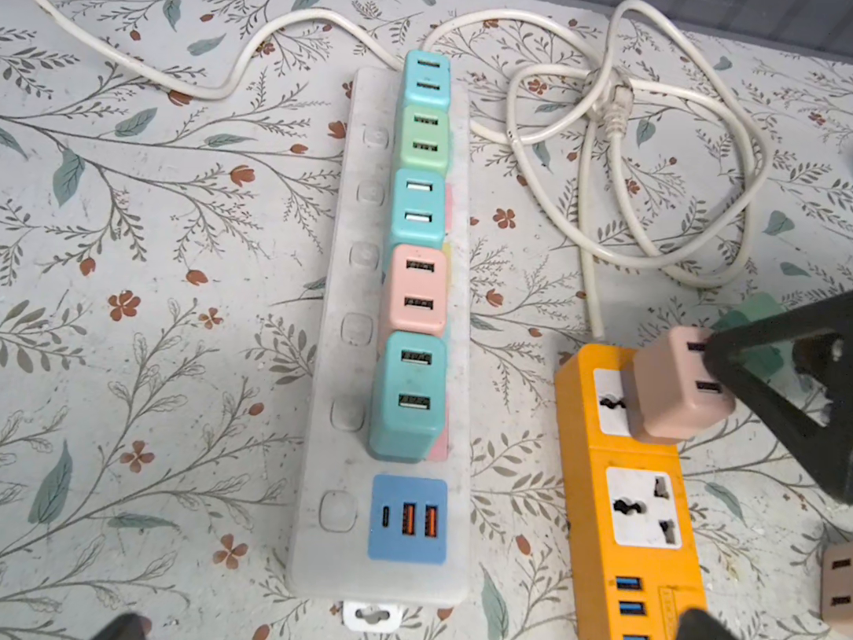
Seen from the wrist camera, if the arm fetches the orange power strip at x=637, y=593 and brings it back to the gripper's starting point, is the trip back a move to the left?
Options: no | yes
yes

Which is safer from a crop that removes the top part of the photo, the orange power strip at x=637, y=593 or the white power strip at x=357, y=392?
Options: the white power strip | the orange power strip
the orange power strip

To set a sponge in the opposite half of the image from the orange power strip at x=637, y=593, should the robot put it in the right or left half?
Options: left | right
left

